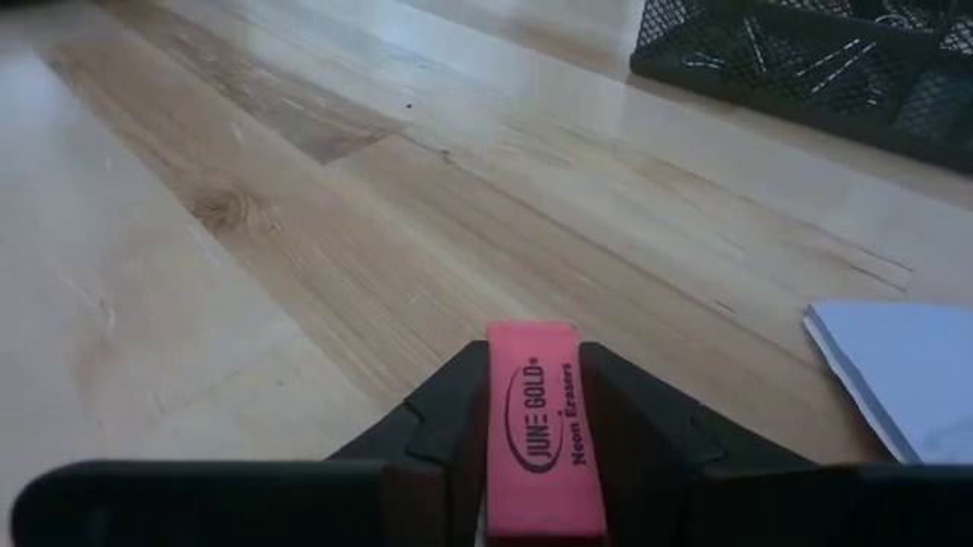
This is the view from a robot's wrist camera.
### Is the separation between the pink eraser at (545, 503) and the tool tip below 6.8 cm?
Yes.

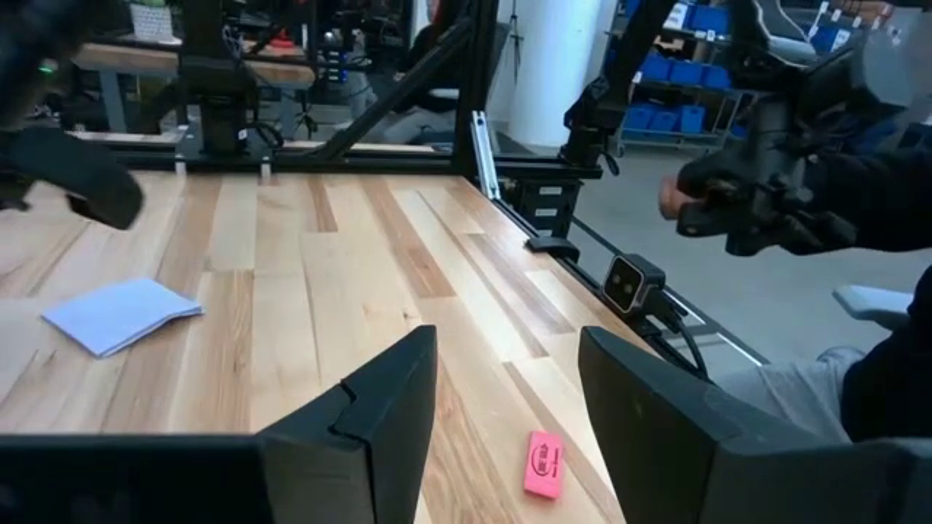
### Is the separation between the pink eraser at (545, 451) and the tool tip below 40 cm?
Yes.

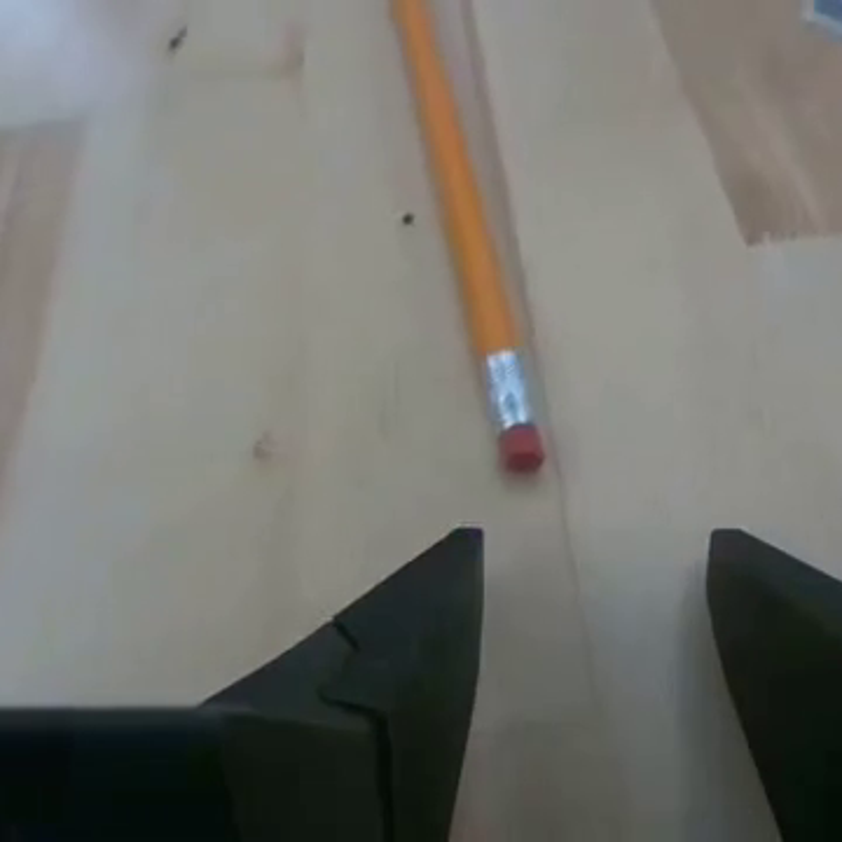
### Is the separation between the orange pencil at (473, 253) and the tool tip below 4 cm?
No.

